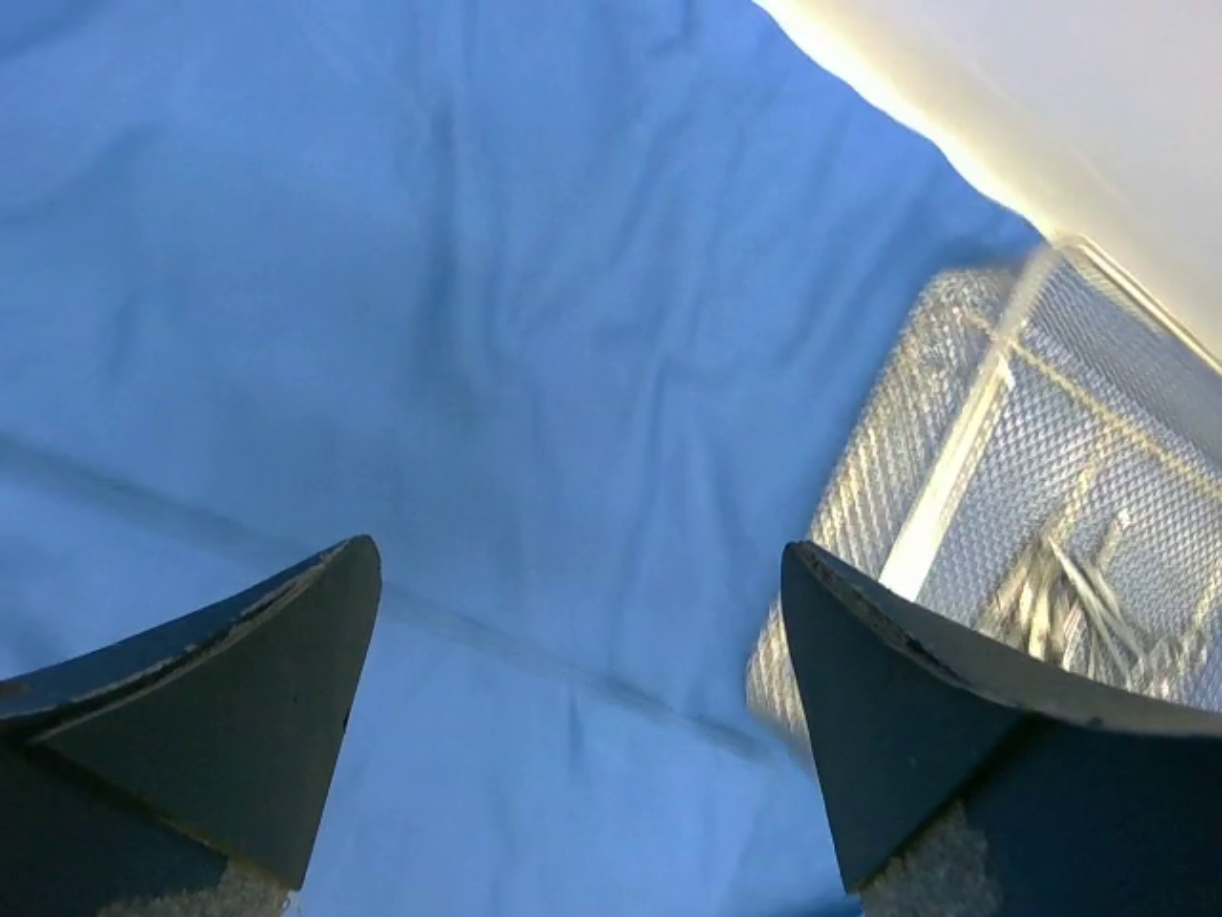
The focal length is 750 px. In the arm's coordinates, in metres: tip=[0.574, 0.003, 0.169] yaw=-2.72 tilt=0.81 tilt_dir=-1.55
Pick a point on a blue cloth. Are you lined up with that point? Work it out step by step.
Blue cloth: pixel (524, 291)
Spot straight below the gripper: (448, 452)
Error right in the picture ≈ 0.030 m
Error up in the picture ≈ 0.061 m
Picture right, in the arm's axes = (cos(yaw), sin(yaw)) = (cos(-2.72), sin(-2.72)) = (-0.912, -0.409)
Picture up, in the arm's axes = (-sin(yaw), cos(yaw)) = (0.409, -0.912)
Move = error right × picture right + error up × picture up = 0.030 × (-0.912, -0.409) + 0.061 × (0.409, -0.912) = (-0.002, -0.068) m
Goal = tip + move = (0.574, 0.003) + (-0.002, -0.068) = (0.572, -0.065) m
Length of the move = √((-0.002)² + (-0.068)²) = 0.068 m
Lined up (within 0.02 m)? 0.068 ≥ 0.02, so no
